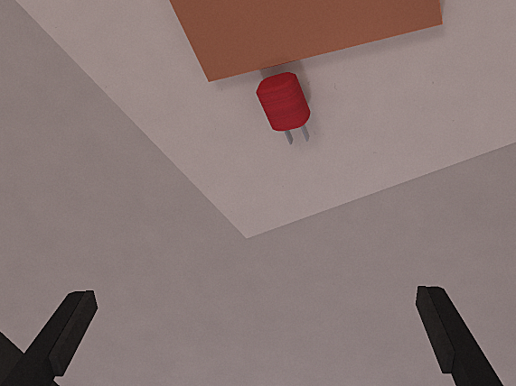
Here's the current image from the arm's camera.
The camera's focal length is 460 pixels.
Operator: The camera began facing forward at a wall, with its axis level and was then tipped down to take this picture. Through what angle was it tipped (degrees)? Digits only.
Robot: 45
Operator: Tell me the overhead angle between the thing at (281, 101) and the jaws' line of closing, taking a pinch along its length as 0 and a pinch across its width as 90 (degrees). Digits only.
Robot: 70
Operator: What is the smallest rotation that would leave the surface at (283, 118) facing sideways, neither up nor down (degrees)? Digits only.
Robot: 90
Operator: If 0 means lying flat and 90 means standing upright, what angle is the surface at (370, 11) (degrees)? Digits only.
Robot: 0
